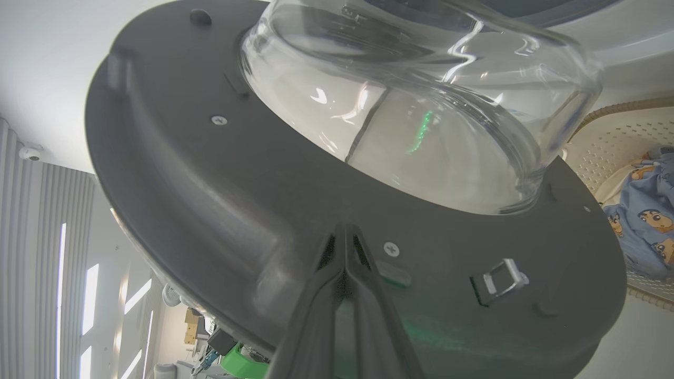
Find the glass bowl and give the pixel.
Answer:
(411, 121)

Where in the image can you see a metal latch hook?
(500, 279)

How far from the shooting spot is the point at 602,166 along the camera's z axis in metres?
0.394
